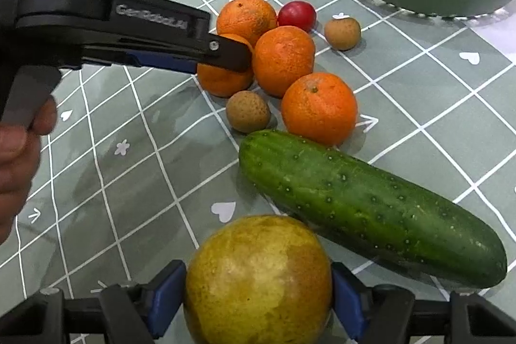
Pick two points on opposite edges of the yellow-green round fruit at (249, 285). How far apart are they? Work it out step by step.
Real span ≈ 5.2 cm
Edges: (186, 285), (332, 285)
Span in the image = 332 - 186 = 146 px
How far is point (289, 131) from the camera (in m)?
0.198
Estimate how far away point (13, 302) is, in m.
0.229
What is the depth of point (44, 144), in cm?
30.4
